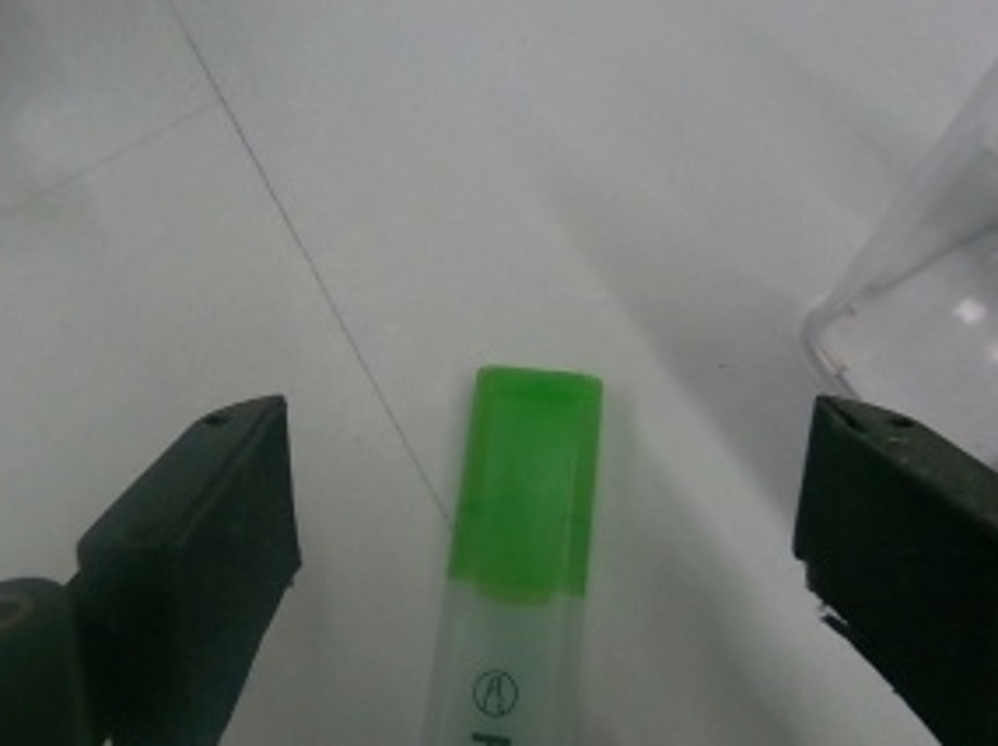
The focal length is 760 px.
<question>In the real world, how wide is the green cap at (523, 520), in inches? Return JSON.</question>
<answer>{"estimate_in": 0.9}</answer>
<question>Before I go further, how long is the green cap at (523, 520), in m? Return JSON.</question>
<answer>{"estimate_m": 0.040}</answer>
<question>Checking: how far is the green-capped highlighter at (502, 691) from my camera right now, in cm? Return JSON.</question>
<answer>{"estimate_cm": 12.1}</answer>
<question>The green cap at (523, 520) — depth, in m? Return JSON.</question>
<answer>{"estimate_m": 0.129}</answer>
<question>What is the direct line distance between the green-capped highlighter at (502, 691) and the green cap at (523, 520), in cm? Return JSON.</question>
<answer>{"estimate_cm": 2.8}</answer>
